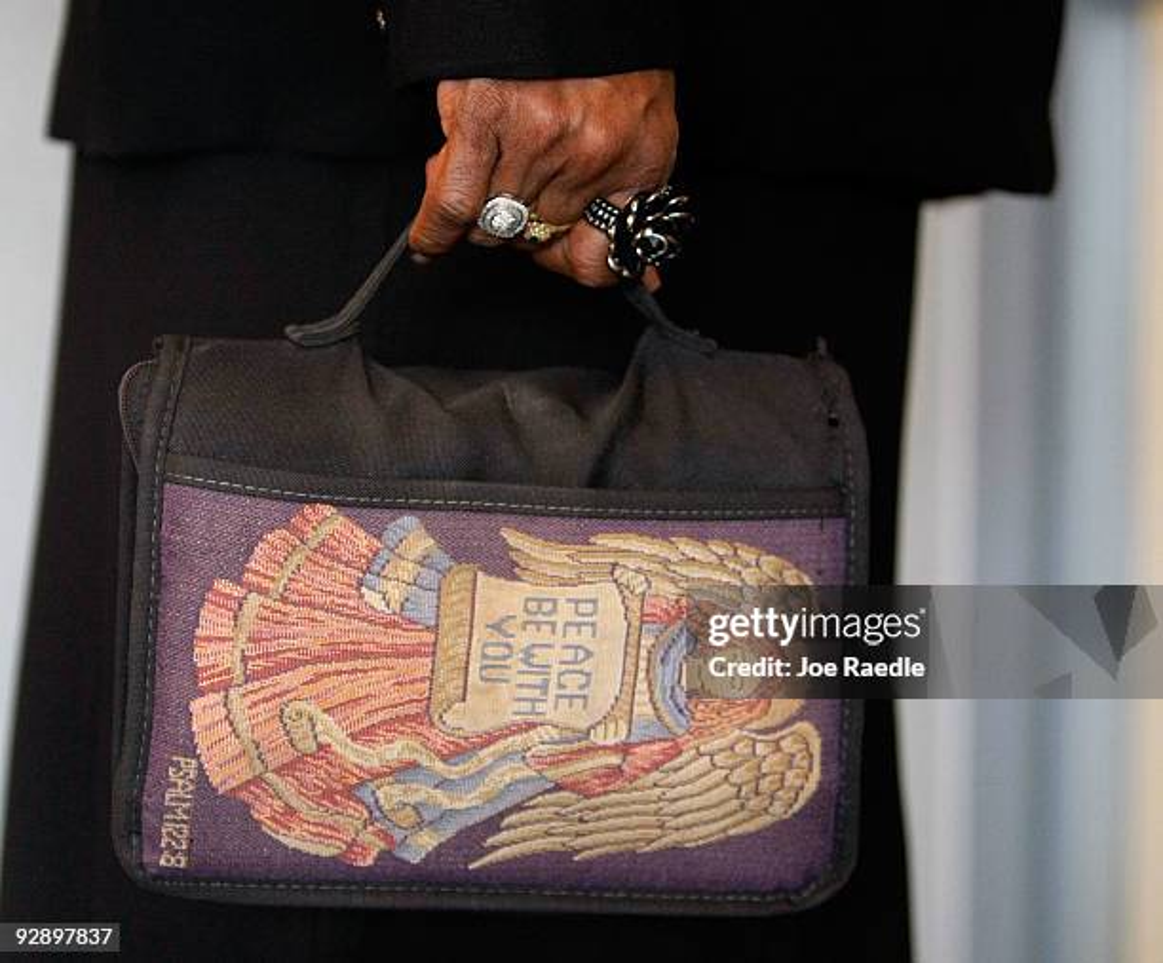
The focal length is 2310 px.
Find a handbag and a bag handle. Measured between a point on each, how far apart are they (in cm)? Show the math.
Handbag: pixel (477, 627), depth ≈ 76.7 cm
Bag handle: pixel (398, 249), depth ≈ 78.4 cm
Gap across the image ≈ 13.0 cm
Depth gap = 78.4 - 76.7 = 1.7 cm
Distance = √(gap across the image² + depth gap²) = √(13.0² + 1.7²) = 13.1 cm
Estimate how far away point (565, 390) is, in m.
0.81
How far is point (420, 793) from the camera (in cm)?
77.0
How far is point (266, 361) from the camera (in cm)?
78.8
